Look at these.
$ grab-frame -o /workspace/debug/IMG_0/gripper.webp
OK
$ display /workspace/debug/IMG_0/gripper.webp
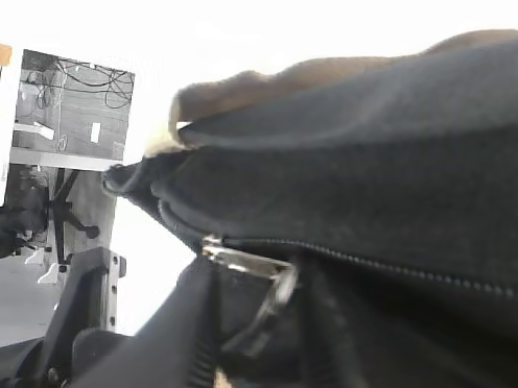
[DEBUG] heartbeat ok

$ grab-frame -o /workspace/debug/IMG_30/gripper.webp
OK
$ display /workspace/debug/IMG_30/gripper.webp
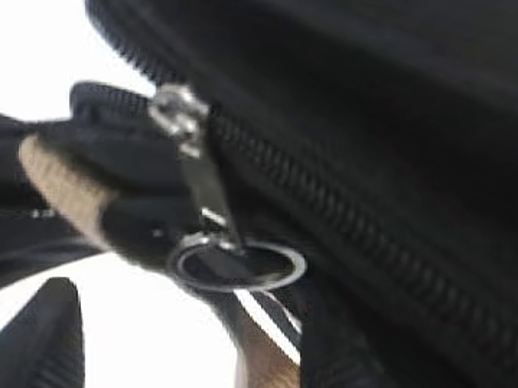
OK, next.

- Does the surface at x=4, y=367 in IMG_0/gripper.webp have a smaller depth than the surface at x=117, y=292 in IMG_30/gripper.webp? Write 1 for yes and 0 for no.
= 1
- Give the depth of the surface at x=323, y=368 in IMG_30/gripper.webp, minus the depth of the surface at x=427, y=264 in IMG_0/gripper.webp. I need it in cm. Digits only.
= 2.7
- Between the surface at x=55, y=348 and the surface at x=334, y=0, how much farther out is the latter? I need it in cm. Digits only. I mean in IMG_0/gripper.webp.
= 9.1
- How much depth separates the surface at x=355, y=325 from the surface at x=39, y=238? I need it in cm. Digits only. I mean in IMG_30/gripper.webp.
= 8.2
